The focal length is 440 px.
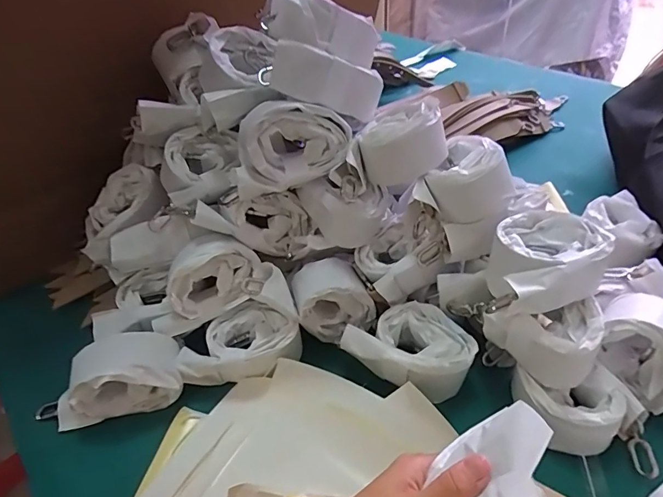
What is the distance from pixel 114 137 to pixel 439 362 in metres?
0.43

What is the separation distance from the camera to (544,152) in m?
0.77

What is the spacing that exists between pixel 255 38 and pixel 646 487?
0.53m

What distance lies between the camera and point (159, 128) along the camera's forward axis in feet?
1.48

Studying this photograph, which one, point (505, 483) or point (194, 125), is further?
point (194, 125)

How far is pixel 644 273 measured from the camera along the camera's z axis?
398mm

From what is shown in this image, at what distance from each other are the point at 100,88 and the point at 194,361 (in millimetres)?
389

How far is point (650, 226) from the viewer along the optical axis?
51.0cm

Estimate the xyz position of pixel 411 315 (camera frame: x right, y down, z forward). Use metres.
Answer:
(0.079, 0.066, 0.425)

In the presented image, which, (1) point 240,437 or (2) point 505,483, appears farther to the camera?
(1) point 240,437

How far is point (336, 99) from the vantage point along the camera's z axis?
0.41m

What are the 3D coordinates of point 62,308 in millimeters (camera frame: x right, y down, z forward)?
(-323, 72, 531)

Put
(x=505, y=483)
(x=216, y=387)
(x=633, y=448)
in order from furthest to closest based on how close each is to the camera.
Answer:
1. (x=216, y=387)
2. (x=633, y=448)
3. (x=505, y=483)

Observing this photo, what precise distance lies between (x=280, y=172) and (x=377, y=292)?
0.15m

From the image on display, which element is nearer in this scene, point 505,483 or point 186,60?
point 505,483

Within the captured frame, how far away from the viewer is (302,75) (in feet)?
1.28

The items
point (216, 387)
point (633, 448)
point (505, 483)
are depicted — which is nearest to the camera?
point (505, 483)

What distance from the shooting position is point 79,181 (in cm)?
55.1

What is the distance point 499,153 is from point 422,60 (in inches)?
35.84

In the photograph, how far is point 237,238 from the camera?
44.1 cm

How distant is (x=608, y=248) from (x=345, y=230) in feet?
0.73

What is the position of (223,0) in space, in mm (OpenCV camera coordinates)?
(-166, -381, 678)

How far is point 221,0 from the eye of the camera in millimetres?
682
